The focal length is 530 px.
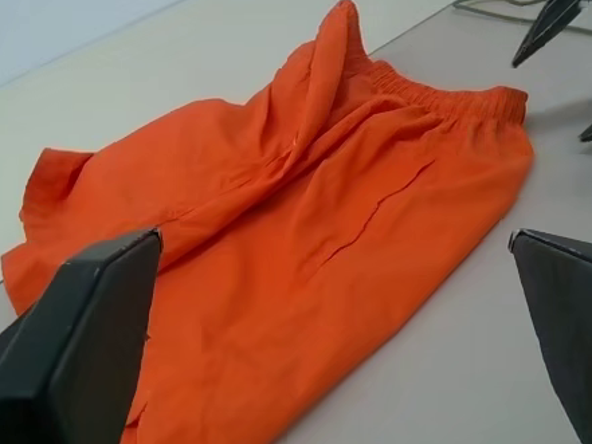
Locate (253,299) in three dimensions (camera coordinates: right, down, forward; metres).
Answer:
(-0.026, 0.047, 0.324)

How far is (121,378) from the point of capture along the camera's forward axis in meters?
0.079

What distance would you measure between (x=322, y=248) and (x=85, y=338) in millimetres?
279

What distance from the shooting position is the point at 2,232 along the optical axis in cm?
42.7

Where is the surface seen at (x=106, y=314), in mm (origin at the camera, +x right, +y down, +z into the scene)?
(-26, 13, 74)

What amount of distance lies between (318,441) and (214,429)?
0.167ft

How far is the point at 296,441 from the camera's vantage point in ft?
0.845

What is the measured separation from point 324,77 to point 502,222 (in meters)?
0.171

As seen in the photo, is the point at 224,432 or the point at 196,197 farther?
the point at 196,197

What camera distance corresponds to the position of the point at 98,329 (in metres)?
0.071

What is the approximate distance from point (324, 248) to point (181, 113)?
0.594 feet

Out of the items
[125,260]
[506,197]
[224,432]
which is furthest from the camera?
[506,197]

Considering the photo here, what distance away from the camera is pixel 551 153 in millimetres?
380

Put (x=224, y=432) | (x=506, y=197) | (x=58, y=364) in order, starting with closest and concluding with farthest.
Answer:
(x=58, y=364)
(x=224, y=432)
(x=506, y=197)

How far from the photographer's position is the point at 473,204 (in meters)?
0.350

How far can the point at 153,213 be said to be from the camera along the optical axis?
1.218 ft

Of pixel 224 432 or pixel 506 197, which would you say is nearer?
pixel 224 432

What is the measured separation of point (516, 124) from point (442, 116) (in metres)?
0.054

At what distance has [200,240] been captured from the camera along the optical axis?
0.356 metres

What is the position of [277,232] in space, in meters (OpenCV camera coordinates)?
(-0.012, 0.007, 0.361)

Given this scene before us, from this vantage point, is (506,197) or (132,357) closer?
(132,357)

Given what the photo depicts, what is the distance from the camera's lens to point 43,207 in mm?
401

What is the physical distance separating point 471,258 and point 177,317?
0.594 feet
